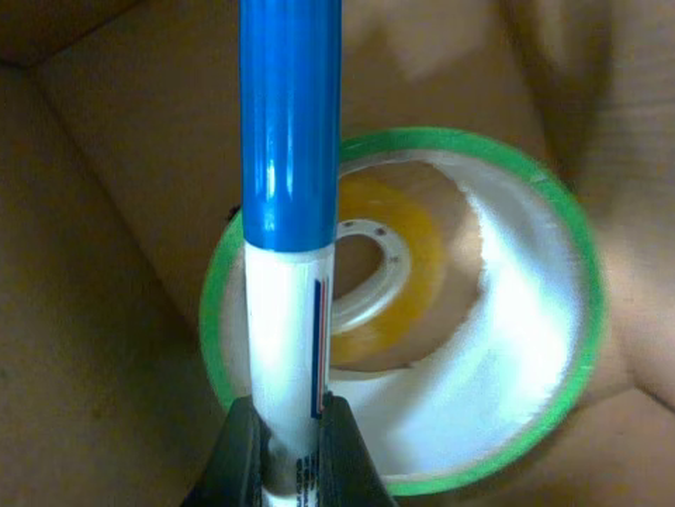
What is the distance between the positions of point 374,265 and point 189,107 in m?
0.077

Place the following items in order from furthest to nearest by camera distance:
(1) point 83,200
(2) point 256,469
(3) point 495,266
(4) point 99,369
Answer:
(3) point 495,266 → (1) point 83,200 → (4) point 99,369 → (2) point 256,469

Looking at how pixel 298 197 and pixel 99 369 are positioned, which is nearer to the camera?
pixel 298 197

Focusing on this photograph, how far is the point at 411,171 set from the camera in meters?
0.144

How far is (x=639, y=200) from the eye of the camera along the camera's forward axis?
0.402 ft

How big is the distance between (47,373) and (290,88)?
0.072 metres

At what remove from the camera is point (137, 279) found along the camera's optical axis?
0.135m

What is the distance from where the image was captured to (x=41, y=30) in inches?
4.32

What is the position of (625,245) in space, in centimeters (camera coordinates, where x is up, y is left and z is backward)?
(0.2, -8.1, -13.7)

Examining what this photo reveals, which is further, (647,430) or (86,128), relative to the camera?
(647,430)

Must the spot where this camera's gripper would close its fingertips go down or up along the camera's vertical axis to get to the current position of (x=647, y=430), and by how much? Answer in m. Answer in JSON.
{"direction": "down", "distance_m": 0.022}

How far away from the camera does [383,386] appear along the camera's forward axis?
153 mm

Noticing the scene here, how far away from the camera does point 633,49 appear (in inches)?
4.06

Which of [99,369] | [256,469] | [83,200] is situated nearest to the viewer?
[256,469]

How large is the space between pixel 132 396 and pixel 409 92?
11.6 centimetres

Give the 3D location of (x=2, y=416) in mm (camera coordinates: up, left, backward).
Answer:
(-27, 56, -71)

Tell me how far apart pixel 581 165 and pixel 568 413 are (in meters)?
0.093

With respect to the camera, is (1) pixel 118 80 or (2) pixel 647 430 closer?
(1) pixel 118 80

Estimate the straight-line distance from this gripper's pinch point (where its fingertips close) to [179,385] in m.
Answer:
0.054

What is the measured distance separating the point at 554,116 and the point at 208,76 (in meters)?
0.103

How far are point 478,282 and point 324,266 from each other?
94 millimetres

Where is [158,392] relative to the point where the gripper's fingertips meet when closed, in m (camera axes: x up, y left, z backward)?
(-0.003, 0.039, -0.026)

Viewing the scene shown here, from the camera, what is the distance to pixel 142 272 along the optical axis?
140 mm

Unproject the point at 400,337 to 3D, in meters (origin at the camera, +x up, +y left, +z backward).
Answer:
(-0.028, -0.021, -0.157)

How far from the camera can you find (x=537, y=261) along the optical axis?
126 millimetres

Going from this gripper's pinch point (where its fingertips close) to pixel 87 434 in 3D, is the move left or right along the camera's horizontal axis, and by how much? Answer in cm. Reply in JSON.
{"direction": "left", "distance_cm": 4.1}

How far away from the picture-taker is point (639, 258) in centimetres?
13.3
